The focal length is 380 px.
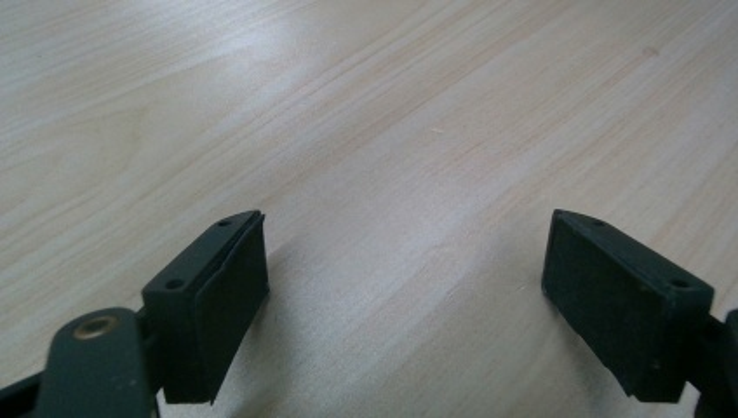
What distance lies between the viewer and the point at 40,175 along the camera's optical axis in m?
0.123

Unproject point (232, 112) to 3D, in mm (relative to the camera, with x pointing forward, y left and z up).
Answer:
(136, 49, 35)

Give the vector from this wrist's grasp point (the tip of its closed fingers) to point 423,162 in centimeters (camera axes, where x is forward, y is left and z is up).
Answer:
(1.2, -0.8, 2.3)

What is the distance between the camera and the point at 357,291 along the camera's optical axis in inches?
4.11

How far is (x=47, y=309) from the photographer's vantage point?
0.102 m

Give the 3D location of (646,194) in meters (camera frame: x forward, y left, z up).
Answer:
(0.120, -0.089, 0.005)

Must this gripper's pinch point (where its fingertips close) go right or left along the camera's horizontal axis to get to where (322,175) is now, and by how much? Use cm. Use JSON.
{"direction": "left", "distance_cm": 2.5}

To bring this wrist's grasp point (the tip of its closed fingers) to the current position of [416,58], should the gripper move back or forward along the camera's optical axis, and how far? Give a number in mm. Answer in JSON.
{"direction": "forward", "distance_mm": 36}

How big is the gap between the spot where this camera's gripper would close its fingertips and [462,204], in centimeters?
2.2

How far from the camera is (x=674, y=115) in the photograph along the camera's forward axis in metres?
0.136

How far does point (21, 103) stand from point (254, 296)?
12.7 centimetres

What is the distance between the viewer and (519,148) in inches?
5.05

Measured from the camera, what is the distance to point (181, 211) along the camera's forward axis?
11.7 cm

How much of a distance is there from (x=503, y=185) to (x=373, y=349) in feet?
0.214

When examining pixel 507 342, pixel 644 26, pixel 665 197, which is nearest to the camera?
pixel 507 342

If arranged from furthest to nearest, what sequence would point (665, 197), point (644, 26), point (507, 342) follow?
point (644, 26) → point (665, 197) → point (507, 342)

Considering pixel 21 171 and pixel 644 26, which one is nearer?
pixel 21 171

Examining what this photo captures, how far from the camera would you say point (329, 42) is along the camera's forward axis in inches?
6.08

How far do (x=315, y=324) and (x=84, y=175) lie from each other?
0.093 meters

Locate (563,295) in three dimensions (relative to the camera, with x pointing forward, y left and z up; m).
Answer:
(0.089, -0.046, -0.020)

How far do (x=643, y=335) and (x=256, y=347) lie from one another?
3.31 inches

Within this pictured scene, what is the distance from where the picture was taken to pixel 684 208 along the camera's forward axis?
11.7cm

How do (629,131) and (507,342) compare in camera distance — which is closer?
(507,342)

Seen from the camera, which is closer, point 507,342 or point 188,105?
point 507,342

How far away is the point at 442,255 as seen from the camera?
0.360 feet

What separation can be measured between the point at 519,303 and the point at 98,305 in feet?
0.378

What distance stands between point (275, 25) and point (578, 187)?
13.4 centimetres
